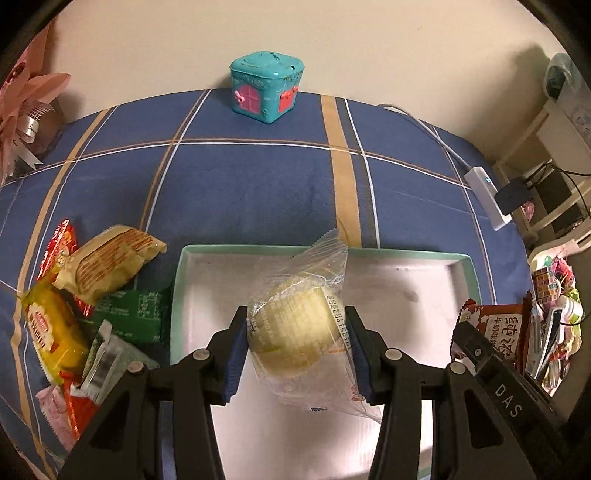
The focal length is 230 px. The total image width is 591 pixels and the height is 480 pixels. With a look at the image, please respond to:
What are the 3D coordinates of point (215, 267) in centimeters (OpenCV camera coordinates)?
(-6.7, 1.2, 18.5)

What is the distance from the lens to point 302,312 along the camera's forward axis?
0.09 metres

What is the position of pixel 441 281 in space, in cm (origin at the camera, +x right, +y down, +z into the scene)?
(16.5, 3.1, 21.6)

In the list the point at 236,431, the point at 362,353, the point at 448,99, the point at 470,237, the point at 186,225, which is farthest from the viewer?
the point at 448,99

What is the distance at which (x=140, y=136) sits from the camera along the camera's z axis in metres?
0.23

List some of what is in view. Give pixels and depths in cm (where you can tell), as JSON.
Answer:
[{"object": "clear wrapper", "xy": [299, 332]}, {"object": "teal toy house", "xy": [268, 87], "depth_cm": 21.3}]

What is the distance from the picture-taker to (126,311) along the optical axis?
0.14 m

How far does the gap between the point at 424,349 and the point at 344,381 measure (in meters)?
0.15

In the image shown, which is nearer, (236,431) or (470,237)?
(236,431)

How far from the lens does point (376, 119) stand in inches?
12.38

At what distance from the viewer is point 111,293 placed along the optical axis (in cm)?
13.7

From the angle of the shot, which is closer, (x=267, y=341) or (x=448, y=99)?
(x=267, y=341)

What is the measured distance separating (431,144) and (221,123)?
353 millimetres

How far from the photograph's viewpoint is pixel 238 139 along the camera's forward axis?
0.25 m

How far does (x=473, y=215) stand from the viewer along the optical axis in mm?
272

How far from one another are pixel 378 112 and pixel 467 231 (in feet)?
0.82

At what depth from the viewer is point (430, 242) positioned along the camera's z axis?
23.3cm

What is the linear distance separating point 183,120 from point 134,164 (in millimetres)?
96
